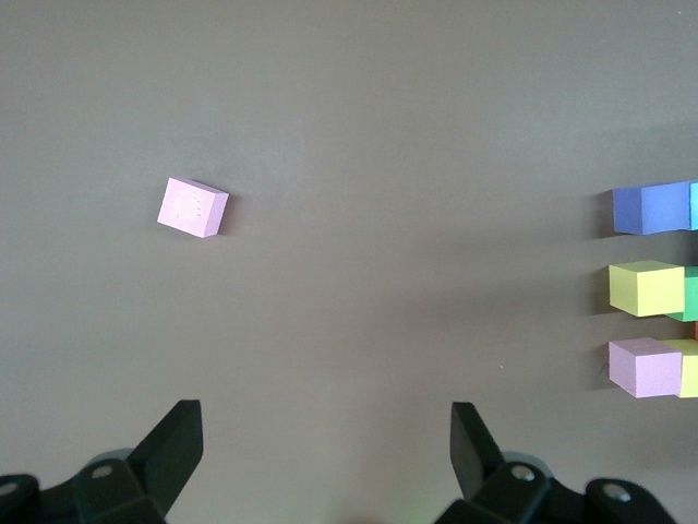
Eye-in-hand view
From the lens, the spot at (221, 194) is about 56.2 centimeters away.
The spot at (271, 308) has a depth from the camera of 62.0 centimeters.
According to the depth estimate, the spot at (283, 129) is 57.9 centimeters from the camera.
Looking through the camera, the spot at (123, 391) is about 64.6 centimeters away.
